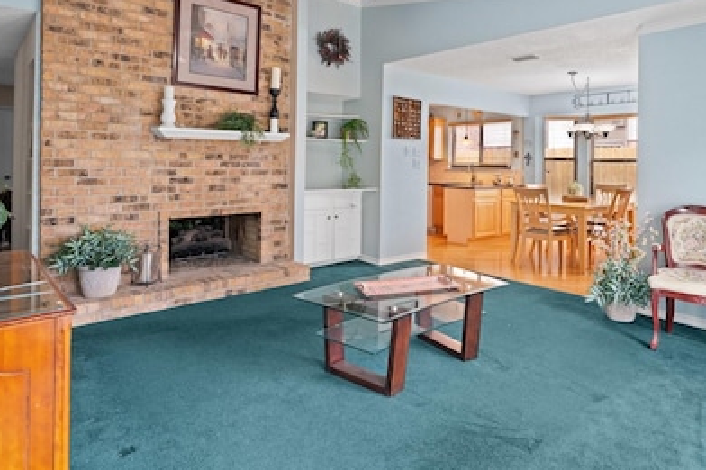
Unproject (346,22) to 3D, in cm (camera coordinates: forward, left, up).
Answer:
(553, 6, 234)

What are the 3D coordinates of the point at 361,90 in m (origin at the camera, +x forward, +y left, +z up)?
(5.78, -0.11, 1.64)

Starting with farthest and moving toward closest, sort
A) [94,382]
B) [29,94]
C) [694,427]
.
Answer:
[29,94], [94,382], [694,427]

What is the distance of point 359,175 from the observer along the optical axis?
5989 mm

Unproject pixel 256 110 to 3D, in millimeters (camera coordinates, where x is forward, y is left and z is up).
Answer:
(4863, 861, 1160)

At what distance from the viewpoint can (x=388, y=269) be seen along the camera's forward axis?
563cm

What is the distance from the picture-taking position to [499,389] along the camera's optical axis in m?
2.71

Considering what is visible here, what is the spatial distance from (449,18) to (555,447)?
12.6 ft

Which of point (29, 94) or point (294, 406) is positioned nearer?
point (294, 406)

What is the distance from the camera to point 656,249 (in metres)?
3.24

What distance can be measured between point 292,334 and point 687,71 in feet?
11.2

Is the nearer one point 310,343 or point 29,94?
point 310,343

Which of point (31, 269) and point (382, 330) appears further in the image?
point (382, 330)

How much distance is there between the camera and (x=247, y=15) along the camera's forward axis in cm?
466

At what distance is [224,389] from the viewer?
2866mm

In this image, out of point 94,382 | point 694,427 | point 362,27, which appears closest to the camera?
point 694,427

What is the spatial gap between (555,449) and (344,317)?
1361 millimetres

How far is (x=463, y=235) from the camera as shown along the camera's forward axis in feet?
24.7

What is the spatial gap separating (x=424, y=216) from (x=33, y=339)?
4800mm

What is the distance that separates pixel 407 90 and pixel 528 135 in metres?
3.06

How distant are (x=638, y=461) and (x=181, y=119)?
398 cm

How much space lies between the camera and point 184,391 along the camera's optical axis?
9.41 feet

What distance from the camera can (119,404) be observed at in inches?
109
